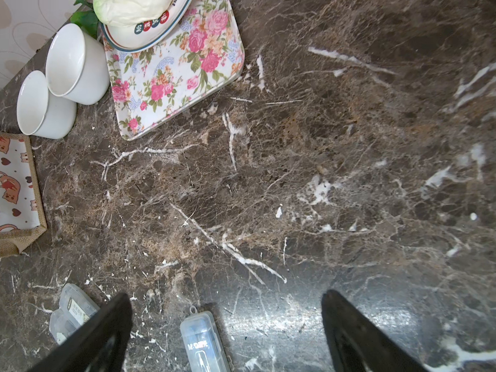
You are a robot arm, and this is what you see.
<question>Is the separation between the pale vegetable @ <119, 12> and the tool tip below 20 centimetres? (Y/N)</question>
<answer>N</answer>
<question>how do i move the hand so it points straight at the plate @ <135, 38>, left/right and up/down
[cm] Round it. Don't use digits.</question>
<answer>Fourteen centimetres left, thirteen centimetres up</answer>
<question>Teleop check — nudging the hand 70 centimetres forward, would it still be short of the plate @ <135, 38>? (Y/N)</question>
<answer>N</answer>
